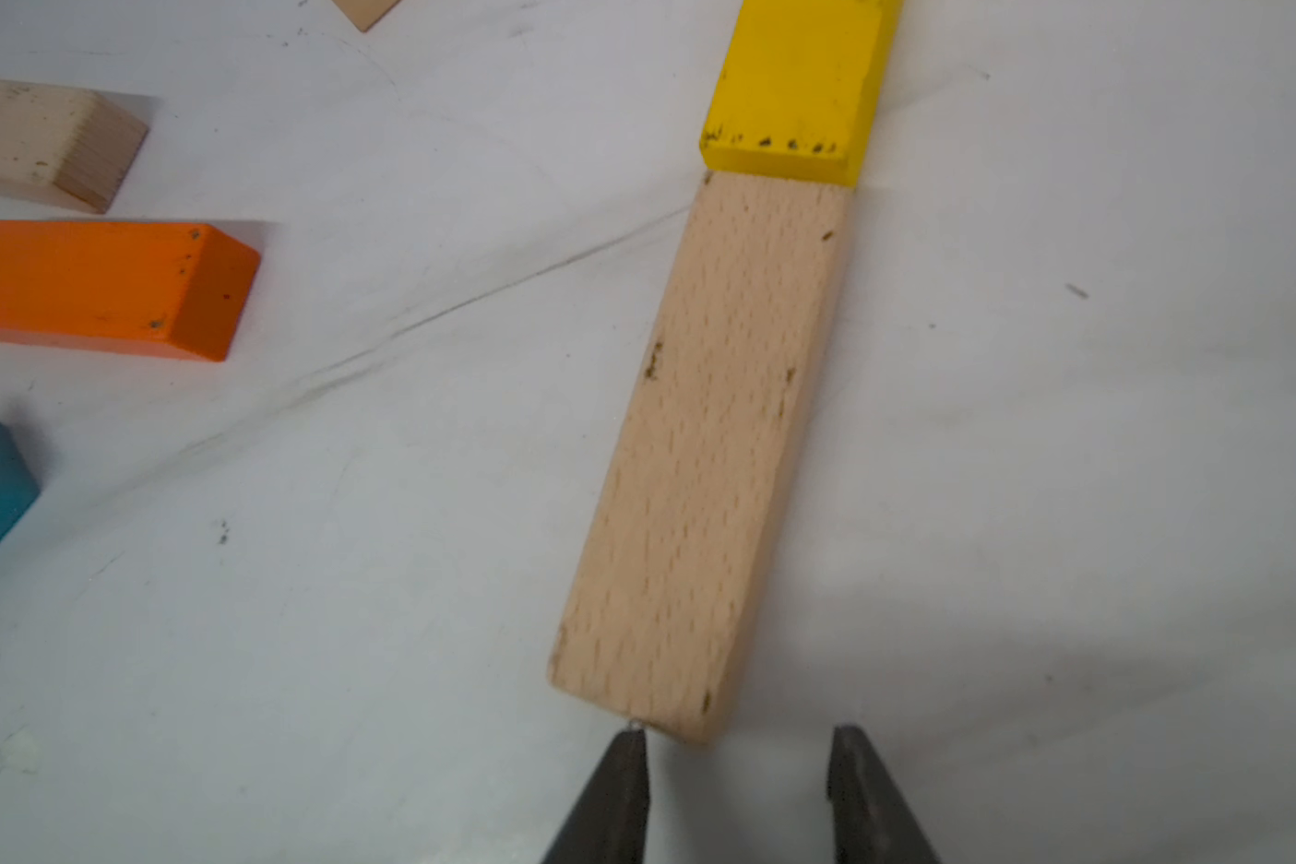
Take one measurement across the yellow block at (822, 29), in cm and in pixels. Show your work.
Physical size ~ 3.0 cm
Edge pixels: (741, 9), (889, 46)
Size in the image = sqrt((889 - 741)**2 + (46 - 9)**2) = 153 px
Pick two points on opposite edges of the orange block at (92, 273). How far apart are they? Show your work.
Physical size ~ 3.0 cm
Edge pixels: (87, 348), (97, 221)
Size in the image = sqrt((97 - 87)**2 + (348 - 221)**2) = 127 px
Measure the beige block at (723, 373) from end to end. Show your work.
Physical size ~ 8.7 cm
Edge pixels: (632, 717), (775, 179)
Size in the image = sqrt((775 - 632)**2 + (717 - 179)**2) = 557 px
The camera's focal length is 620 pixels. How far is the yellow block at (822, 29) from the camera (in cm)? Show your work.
Distance = focal length * physical size / size in the image = 620 * 3.0 / 153 = 12.2 cm
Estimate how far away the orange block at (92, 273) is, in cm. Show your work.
Distance = focal length * physical size / size in the image = 620 * 3.0 / 127 = 14.6 cm
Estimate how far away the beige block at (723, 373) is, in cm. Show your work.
Distance = focal length * physical size / size in the image = 620 * 8.7 / 557 = 9.7 cm
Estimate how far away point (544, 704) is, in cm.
11.0
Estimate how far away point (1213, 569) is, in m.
0.09
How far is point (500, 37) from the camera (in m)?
0.16
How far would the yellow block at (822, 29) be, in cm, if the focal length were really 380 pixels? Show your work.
Distance = focal length * physical size / size in the image = 380 * 3.0 / 153 = 7.5 cm
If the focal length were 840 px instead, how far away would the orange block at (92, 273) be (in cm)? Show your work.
Distance = focal length * physical size / size in the image = 840 * 3.0 / 127 = 19.8 cm
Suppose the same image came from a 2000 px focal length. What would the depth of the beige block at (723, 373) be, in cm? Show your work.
Distance = focal length * physical size / size in the image = 2000 * 8.7 / 557 = 31.2 cm
